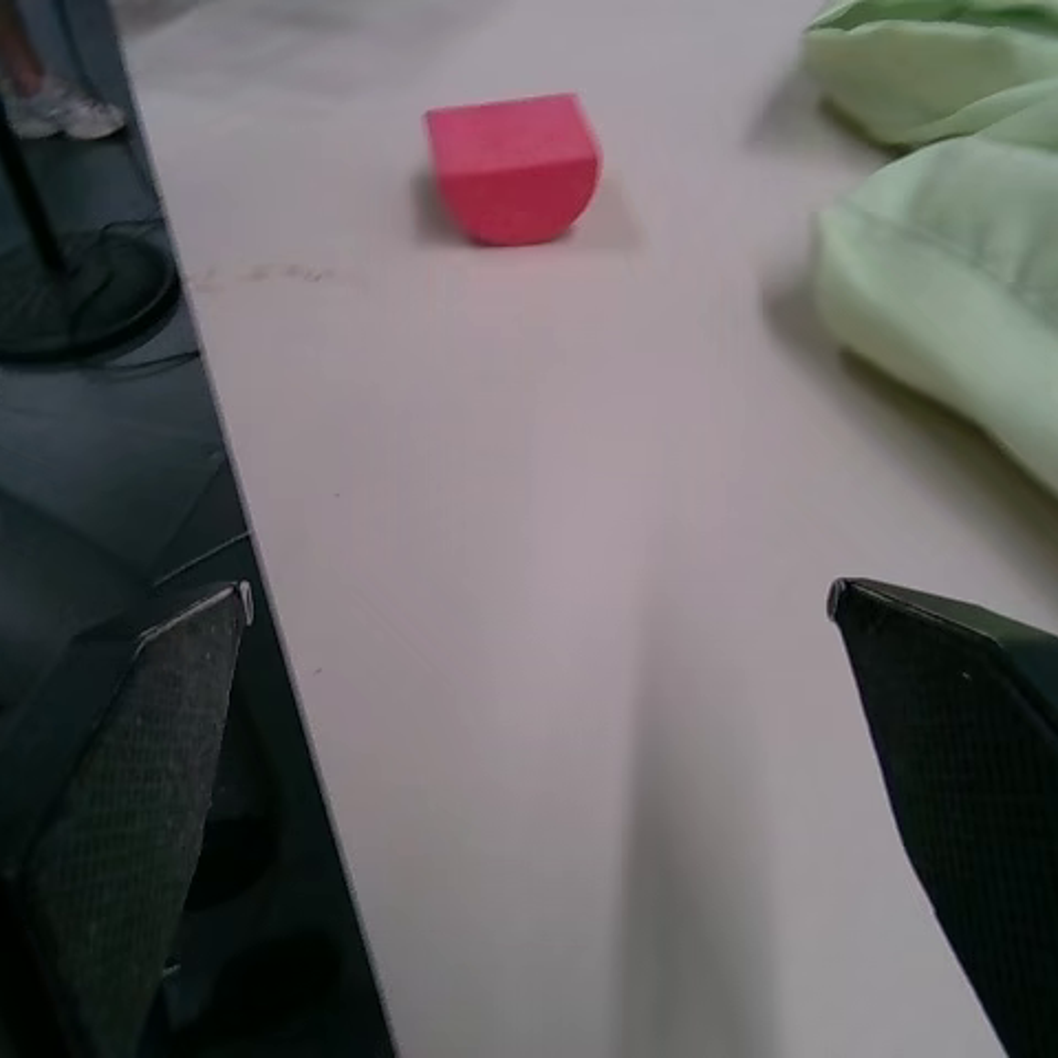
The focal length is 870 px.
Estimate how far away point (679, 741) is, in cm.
15.5
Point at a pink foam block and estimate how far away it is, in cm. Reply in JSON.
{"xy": [516, 164], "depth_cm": 25.4}
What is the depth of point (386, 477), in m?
0.207
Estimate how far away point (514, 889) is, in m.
0.140
